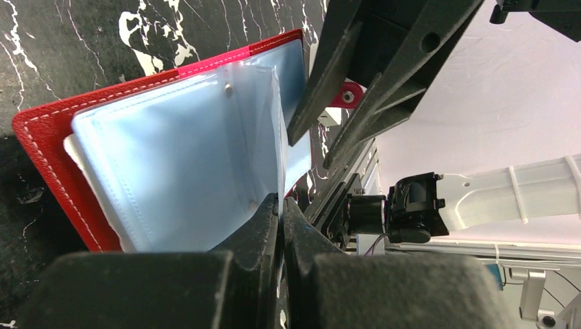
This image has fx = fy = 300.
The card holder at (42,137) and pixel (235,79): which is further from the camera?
pixel (235,79)
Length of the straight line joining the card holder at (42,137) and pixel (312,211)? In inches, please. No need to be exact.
12
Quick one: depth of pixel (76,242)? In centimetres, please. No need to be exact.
14
